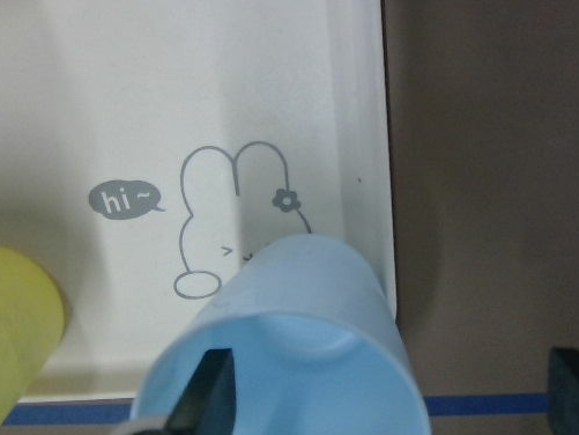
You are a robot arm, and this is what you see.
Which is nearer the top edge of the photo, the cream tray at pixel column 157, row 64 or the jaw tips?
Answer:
The cream tray at pixel column 157, row 64 is nearer the top of the photo than the jaw tips.
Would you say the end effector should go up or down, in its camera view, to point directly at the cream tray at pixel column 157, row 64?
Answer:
The gripper should go up.
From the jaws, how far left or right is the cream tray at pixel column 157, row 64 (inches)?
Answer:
Probably 3.4 inches left.
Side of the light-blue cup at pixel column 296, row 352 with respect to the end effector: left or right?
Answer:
Left, I think.
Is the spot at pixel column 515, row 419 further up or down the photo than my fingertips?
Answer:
The spot at pixel column 515, row 419 is further down in the photo.
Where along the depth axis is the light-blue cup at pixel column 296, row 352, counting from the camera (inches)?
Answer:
It's 8.5 inches away.
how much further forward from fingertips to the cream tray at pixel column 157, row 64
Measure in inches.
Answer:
Estimated 1.9 inches.
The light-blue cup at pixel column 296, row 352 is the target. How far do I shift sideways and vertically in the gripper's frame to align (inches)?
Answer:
Go 1.4 inches left and 0.9 inches down.
